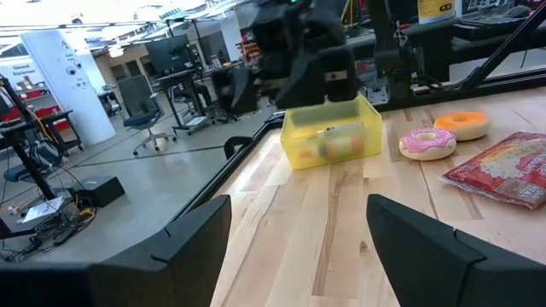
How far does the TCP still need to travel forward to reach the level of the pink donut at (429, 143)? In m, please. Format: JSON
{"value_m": 0.318}
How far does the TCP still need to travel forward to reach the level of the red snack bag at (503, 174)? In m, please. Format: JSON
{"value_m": 0.209}
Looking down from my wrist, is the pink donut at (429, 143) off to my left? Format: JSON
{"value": false}
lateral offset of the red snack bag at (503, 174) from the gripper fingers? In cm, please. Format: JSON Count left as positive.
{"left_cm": -26.6}
